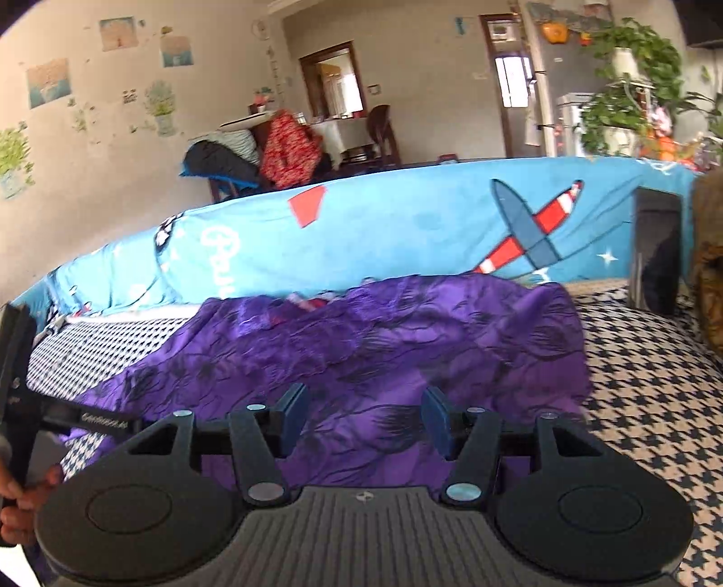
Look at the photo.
How far apart, point to point, are pixel (128, 542) and pixel (314, 421)?
[1] 0.25 m
[2] 0.42 m
1

Range to pixel (239, 403)?
[1] 0.34 m
[2] 0.68 m
1

Check which of pixel (536, 98) and pixel (314, 421) is farther from the camera.
[1] pixel (314, 421)
[2] pixel (536, 98)
2

Measure the straight-line distance from pixel (499, 86) to pixel (326, 130).
[1] 4.77 m
[2] 2.64 m
2

Find the depth of pixel (424, 52).
[1] 5.22 m
[2] 3.15 m
2

Camera distance of pixel (499, 86)?
[1] 5.73 m
[2] 3.12 m
2

which is nearer, pixel (128, 542) or pixel (326, 130)
[1] pixel (128, 542)
[2] pixel (326, 130)
1

